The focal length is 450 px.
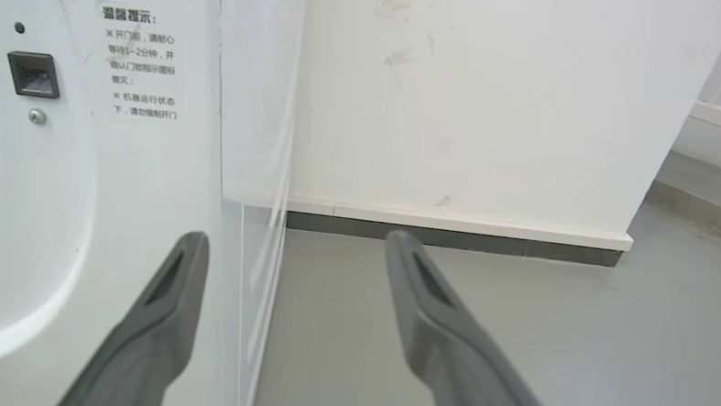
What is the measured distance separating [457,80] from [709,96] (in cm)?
92.7

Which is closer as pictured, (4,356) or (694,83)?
(4,356)

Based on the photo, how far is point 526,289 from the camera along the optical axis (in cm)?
91.0

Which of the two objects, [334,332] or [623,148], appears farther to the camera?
[623,148]

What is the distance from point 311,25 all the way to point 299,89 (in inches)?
4.45

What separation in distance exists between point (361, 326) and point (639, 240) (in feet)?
2.437

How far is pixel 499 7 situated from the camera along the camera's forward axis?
762mm

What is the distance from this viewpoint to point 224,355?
11.81 inches

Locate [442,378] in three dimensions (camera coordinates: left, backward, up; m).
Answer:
(-0.014, -0.081, -0.031)

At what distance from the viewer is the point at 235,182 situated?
26.0cm

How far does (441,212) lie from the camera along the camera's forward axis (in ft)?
3.113

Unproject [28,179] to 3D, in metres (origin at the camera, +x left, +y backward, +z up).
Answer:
(0.195, -0.240, 0.015)

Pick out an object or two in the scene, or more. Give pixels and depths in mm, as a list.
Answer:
- printed notice (145,64): 189 mm
- scuffed white wall (485,60): 802 mm
- dark strip (457,240): 978 mm

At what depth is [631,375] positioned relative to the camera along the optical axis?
76.5 centimetres

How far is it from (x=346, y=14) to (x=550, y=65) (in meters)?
0.348

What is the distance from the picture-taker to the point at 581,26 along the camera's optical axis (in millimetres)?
775

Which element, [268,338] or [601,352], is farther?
[601,352]

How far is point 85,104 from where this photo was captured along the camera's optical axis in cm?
19.9
